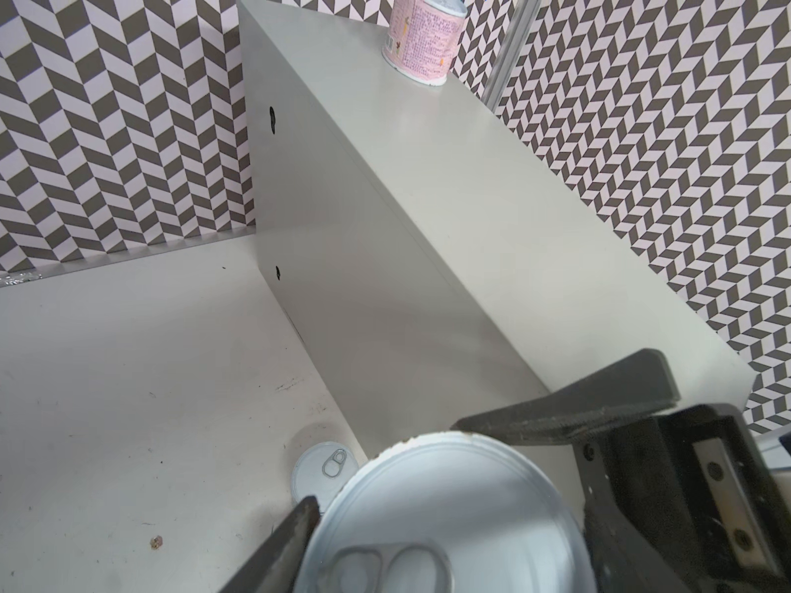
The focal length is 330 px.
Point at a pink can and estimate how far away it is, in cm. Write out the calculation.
Pixel: (426, 27)
Edges: (388, 28), (458, 45)
Size in the image = √((458 - 388)² + (45 - 28)²) = 72 px
Physical size ≈ 7.3 cm
Depth = focal length × physical size / size in the image = 330 × 7.3 / 72 = 33.5 cm
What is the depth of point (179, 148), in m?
0.470
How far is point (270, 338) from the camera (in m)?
0.506
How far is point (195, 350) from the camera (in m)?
0.458
